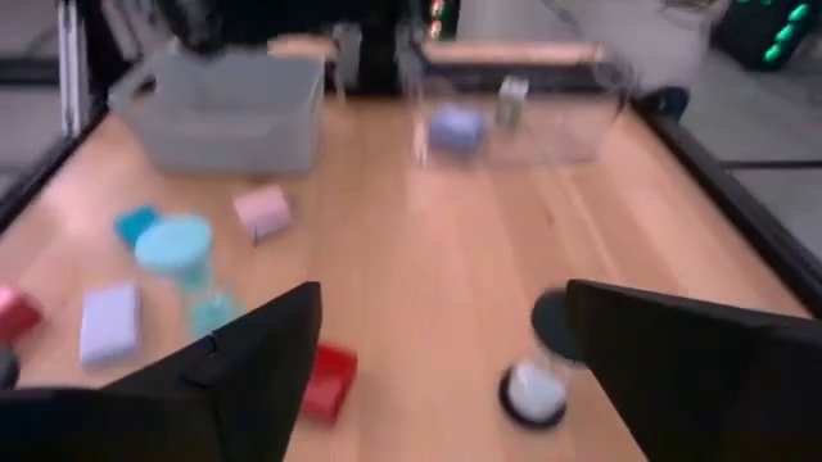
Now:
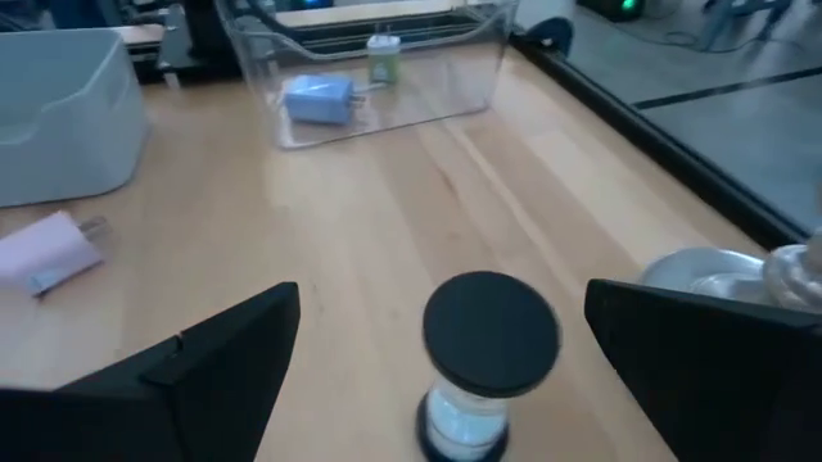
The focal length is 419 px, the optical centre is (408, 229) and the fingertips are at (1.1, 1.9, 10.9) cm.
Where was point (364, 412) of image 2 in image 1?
[464, 370]
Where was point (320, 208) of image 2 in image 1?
[446, 218]
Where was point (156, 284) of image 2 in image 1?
[327, 248]
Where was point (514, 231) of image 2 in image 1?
[594, 263]
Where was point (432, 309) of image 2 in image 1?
[538, 307]
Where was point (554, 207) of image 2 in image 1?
[634, 252]
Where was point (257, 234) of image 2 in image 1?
[399, 227]
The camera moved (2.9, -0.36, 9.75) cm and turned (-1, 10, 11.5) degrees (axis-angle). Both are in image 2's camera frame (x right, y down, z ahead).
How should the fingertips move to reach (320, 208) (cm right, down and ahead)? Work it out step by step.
Match in image 1: (446, 218)
Lens distortion: small
Corrected for the turn = (446, 218) rotated by (1, -10, -11.5) degrees = (369, 211)
Disparity in x = 369 − 320 = 49 px
Pixels from centre = 369 − 408 = -39 px
Depth = (focal length × move right − pixels from centre × move ahead) ÷ disparity = (419 × 2.9 − (-39) × 9.75) ÷ 49 = (1215.1 − (-380.25)) ÷ 49 = 1595.35 ÷ 49 = 32.6 cm
Right of the camera = (x − centre x) × depth ÷ focal length = (320 − 408) × 32.6 ÷ 419 = -6.8 cm
Down from the camera = (y − centre y) × depth ÷ focal length = (208 − 229) × 32.6 ÷ 419 = -1.6 cm
Offset = (right, down, depth) − fingertips = (-6.8, -1.6, 32.6) − (1.1, 1.9, 10.9) = (-7.9, -3.5, 21.7) cm
If I closed now, would that point be between the fingertips? no
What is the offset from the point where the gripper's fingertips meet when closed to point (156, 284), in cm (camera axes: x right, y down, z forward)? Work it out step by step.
Match in image 1: (327, 248)
Lens distortion: small
Corrected for the turn = (327, 248) rotated by (1, -10, -11.5) degrees = (253, 266)
Disparity in x = 253 − 156 = 97 px
Pixels from centre = 253 − 408 = -155 px
Depth = (focal length × move right − pixels from centre × move ahead) ÷ disparity = (419 × 2.9 − (-155) × 9.75) ÷ 97 = (1215.1 − (-1511.25)) ÷ 97 = 2726.35 ÷ 97 = 28.1 cm
Right of the camera ≈ -17.2 cm
Down from the camera ≈ 3.7 cm
Offset = (right, down, depth) − fingertips = (-17.2, 3.7, 28.1) − (1.1, 1.9, 10.9) = (-18.3, 1.8, 17.2) cm
If I closed now, would that point be between the fingertips? no
